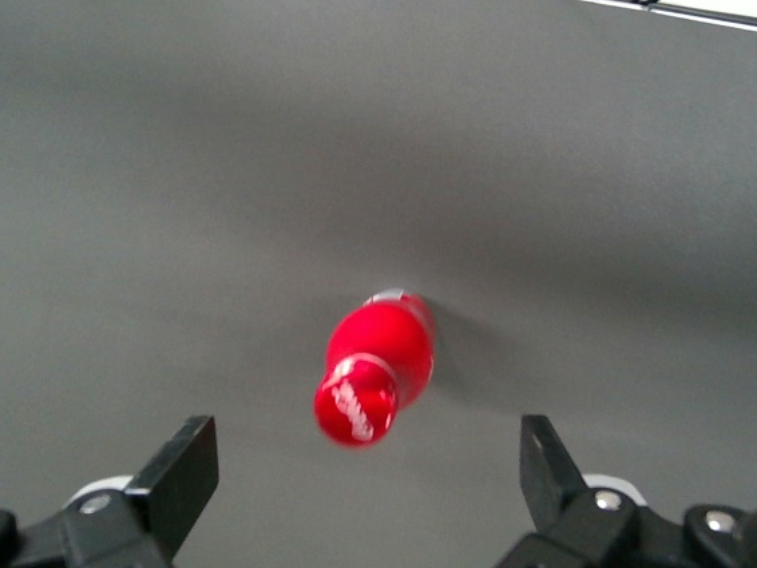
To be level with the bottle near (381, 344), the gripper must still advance 6.3 centimeters.
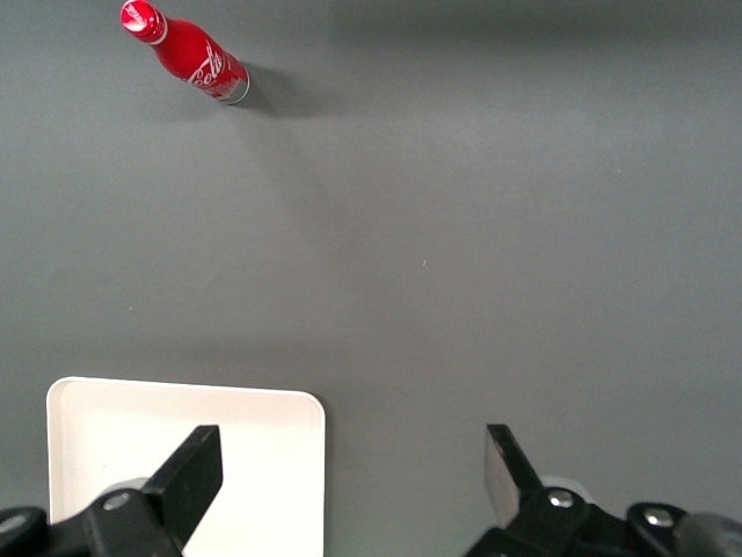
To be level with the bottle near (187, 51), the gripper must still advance 27.7 centimeters.
